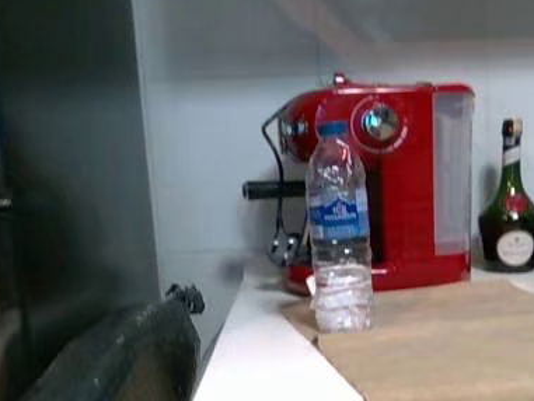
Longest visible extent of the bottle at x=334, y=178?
20.7cm
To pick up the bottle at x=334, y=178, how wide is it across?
6.0cm
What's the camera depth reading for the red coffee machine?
71.9cm
